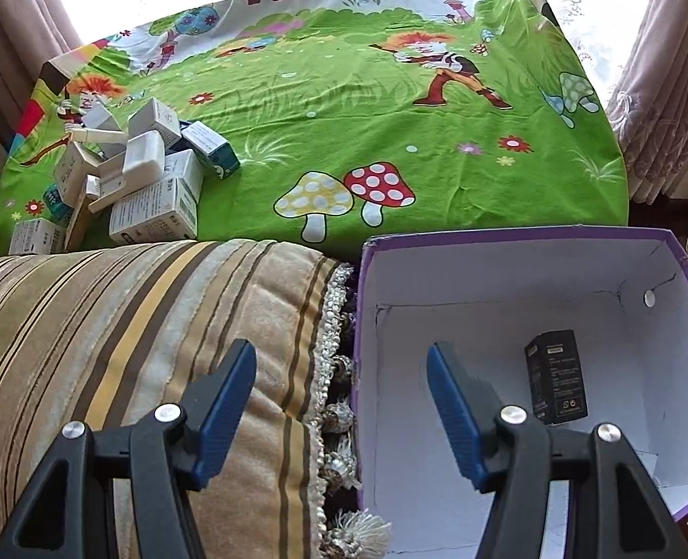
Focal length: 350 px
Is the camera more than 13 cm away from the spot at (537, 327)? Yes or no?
Yes
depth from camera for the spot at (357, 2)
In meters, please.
0.520 m, roughly.
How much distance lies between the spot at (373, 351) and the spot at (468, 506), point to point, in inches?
Looks like 6.4 in.
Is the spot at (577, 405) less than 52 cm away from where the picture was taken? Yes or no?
Yes
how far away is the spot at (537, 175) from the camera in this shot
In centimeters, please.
Close to 27.1 cm.
